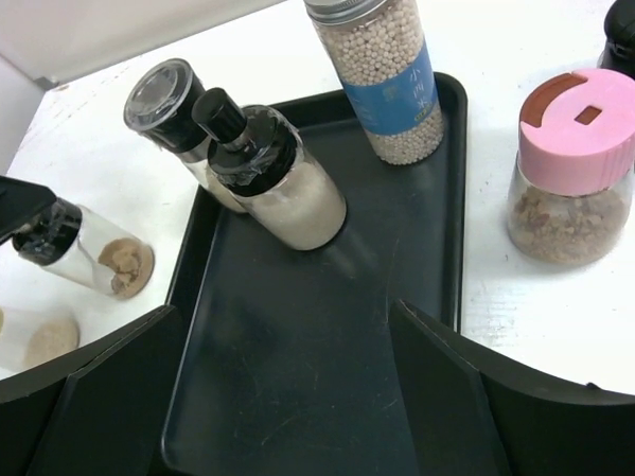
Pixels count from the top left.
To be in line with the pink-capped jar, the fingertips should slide 135 mm right.
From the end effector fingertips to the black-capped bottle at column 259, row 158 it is 132 mm.
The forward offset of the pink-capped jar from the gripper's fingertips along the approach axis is 66 mm.
